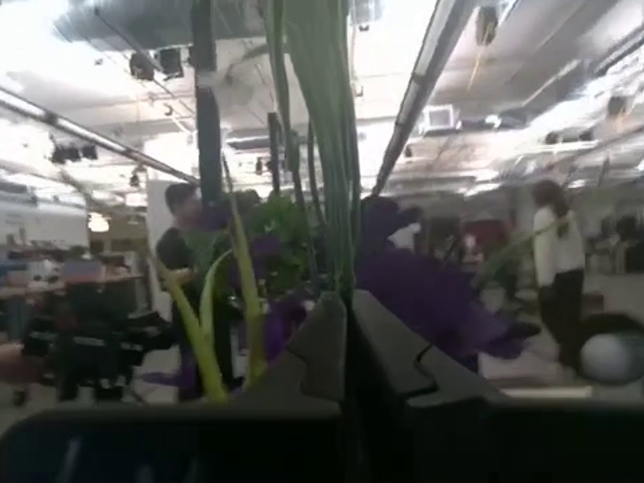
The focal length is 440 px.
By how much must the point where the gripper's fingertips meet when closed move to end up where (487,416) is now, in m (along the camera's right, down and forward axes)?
(0.009, -0.001, -0.069)

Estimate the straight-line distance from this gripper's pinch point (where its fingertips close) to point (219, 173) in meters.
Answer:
0.706

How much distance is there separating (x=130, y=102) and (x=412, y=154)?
108.37 inches

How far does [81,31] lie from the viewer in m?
2.674

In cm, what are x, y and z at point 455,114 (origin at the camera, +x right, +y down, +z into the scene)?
(133.5, -127.3, 435.0)

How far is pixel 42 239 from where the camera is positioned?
13.985ft

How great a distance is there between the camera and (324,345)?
2.88 inches

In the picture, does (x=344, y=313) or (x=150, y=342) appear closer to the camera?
(x=344, y=313)

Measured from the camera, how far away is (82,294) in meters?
0.741

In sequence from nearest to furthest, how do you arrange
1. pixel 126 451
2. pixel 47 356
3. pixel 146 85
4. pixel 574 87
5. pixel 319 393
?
pixel 126 451 → pixel 319 393 → pixel 47 356 → pixel 146 85 → pixel 574 87

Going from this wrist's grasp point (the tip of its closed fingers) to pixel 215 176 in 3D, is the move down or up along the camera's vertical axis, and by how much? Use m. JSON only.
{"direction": "up", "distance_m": 0.136}

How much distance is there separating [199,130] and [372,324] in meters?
0.785

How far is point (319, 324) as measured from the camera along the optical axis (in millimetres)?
82

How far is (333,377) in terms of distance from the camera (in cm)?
6.4

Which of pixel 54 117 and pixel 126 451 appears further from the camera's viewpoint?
pixel 54 117

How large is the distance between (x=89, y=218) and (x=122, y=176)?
0.584 metres

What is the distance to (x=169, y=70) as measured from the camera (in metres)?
3.224

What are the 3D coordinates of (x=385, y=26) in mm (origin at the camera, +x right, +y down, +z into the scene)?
(421, -1432, 2854)

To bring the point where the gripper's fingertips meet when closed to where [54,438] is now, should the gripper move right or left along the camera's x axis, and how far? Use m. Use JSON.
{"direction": "left", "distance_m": 0.027}

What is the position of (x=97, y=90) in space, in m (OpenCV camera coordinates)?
(-1.788, -1.200, 3.323)

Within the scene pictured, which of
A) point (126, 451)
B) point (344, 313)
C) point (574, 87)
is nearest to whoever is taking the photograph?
point (126, 451)

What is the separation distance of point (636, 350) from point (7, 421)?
375.1 centimetres

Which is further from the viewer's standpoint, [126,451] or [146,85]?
[146,85]

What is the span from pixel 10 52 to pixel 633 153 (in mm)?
5091

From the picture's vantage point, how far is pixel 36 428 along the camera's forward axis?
1.27 inches

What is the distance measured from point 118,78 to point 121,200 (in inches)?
69.23

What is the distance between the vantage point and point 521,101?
427.8 centimetres
